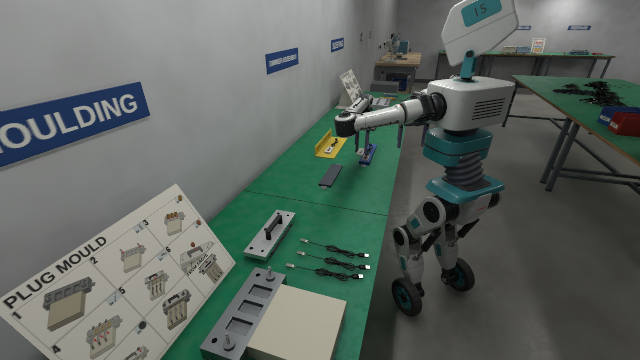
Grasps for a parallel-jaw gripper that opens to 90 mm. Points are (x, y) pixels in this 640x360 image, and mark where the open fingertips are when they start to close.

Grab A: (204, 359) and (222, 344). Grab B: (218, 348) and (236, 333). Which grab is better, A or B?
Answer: B

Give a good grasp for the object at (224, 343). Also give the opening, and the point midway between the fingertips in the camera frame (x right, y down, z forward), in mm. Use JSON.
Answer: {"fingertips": [[220, 349], [236, 335]], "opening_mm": 41, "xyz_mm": [-199, 354, 630]}

